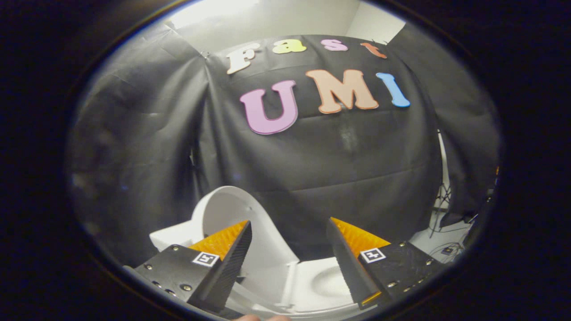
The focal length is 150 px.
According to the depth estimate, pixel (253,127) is 28.0 inches from the camera.
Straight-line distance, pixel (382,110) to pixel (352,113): 7.8 inches.
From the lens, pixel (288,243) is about 26.6 inches away.
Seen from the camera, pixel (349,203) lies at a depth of 25.1 inches.
